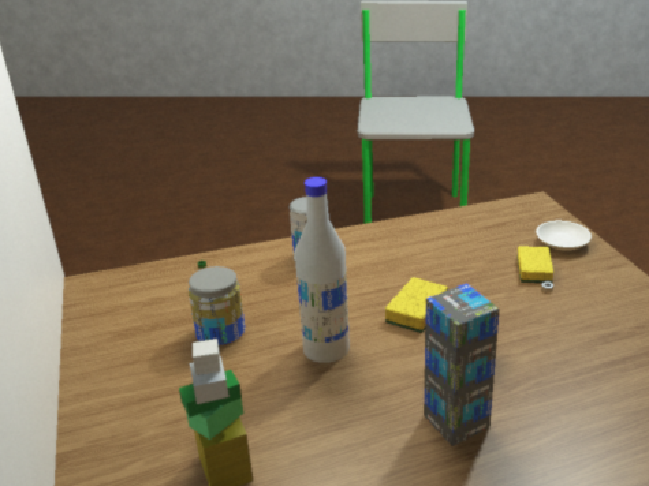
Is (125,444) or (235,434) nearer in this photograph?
(235,434)

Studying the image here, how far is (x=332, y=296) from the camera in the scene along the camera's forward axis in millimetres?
1100

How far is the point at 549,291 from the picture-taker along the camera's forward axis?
1286mm

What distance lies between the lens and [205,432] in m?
0.913

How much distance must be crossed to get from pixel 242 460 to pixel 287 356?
0.262 metres

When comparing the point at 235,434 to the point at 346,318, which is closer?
the point at 235,434

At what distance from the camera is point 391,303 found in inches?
48.63

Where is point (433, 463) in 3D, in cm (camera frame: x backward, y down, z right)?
(-96.0, 29.8, 14.8)

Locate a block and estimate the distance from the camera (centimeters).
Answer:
(209, 385), 87.7 centimeters

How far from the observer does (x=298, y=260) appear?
3.557 ft

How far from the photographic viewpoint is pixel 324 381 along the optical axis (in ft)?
3.678

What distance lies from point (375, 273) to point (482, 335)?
1.589 ft

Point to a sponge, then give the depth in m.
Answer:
[534, 265], 1.321 m

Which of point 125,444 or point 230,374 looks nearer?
point 230,374

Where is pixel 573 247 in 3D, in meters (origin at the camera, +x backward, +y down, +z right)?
(-1.379, 0.010, 0.493)

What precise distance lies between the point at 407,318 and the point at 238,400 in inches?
14.83

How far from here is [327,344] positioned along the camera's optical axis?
1.142m

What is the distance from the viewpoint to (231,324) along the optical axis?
47.21 inches

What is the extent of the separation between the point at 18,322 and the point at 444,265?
2.466 ft

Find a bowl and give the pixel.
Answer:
[563, 235]
